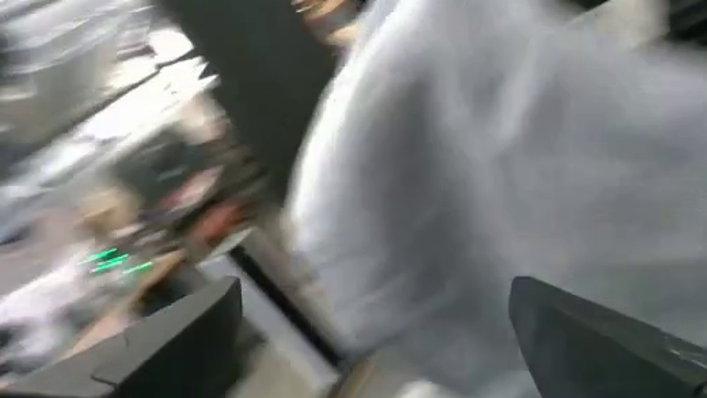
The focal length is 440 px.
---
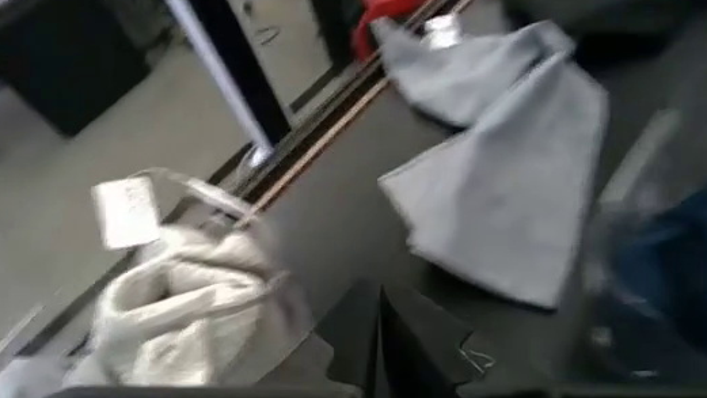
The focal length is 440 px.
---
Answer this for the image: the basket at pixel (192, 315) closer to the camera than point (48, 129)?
Yes

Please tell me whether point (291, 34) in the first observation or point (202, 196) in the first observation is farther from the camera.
point (202, 196) in the first observation

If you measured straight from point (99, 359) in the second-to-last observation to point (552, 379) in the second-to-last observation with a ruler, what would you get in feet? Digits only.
0.3

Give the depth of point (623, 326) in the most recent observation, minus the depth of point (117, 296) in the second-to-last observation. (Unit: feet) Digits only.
-7.8

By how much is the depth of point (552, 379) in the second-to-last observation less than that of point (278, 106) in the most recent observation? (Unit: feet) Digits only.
4.6

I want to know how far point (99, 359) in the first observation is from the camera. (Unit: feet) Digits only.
0.2

